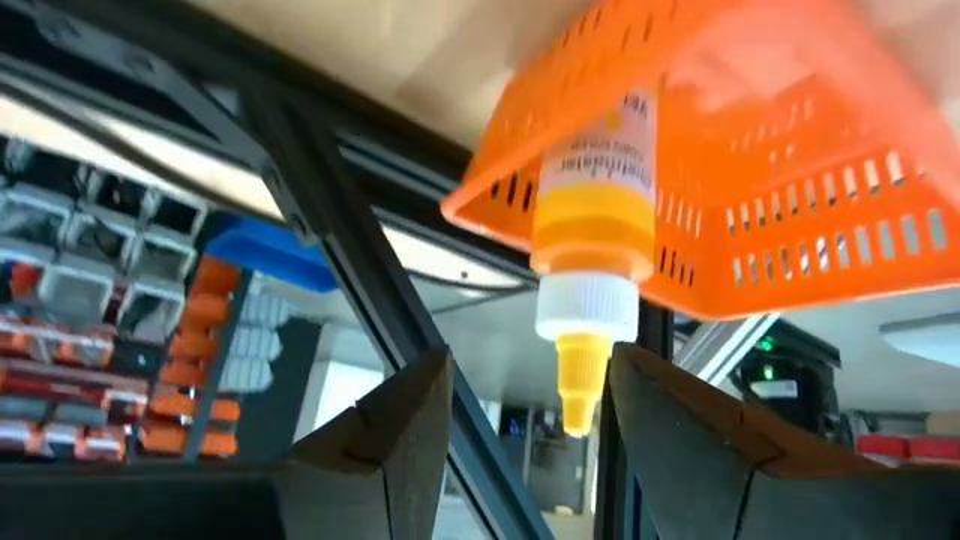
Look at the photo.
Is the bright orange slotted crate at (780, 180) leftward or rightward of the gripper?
right
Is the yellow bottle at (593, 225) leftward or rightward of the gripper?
right
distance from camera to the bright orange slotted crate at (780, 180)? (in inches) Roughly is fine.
8 inches
